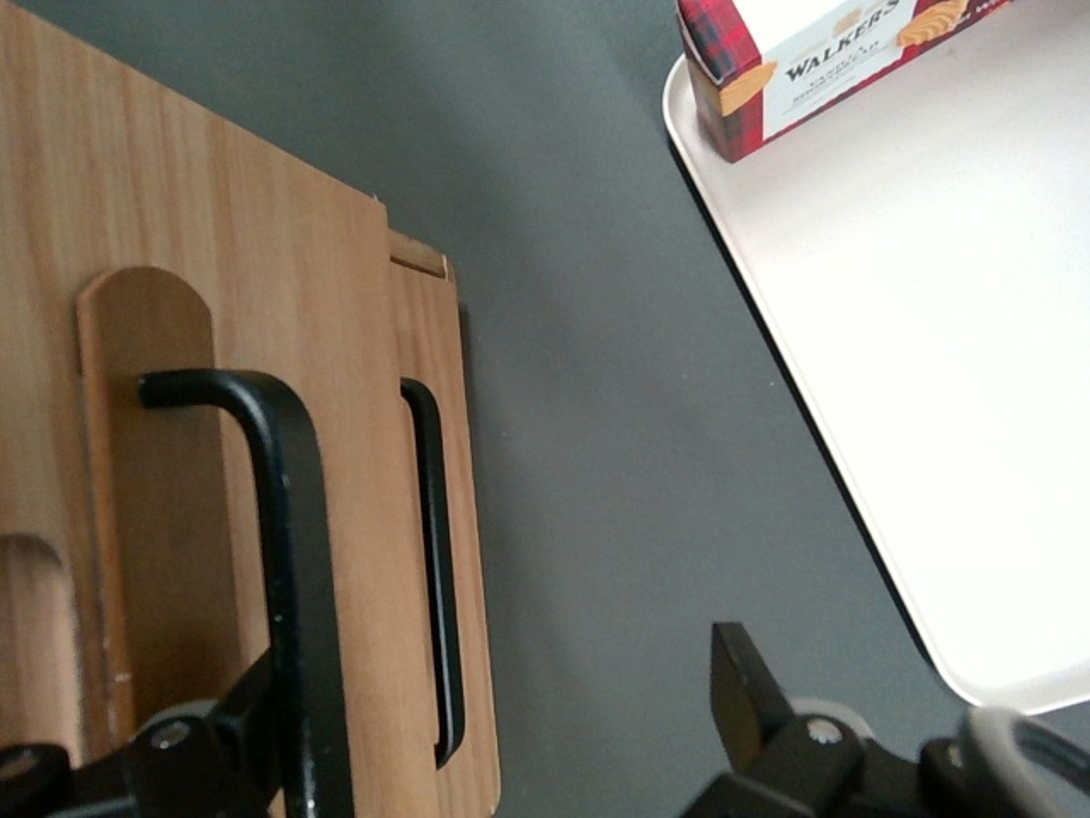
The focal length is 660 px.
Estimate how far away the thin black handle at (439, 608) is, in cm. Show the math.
Actual span ~ 15.7 cm
Edge pixels: (418, 382), (453, 752)
Span in the image = sqrt((453 - 418)**2 + (752 - 382)**2) = 372 px
Depth = focal length * actual span / span in the image = 660 * 15.7 / 372 = 27.9 cm
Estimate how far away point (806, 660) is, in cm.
35.8
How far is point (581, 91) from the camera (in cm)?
37.7
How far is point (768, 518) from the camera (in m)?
0.360
